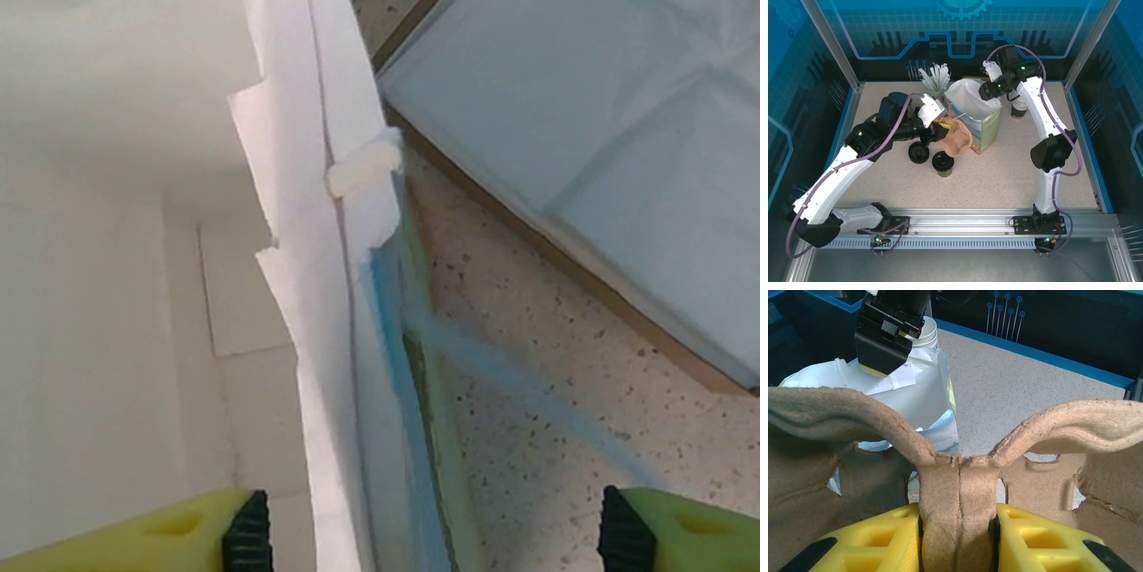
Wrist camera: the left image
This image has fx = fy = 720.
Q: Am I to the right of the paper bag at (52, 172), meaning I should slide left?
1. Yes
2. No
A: 1
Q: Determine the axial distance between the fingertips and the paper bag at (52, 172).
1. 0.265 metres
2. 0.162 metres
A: 2
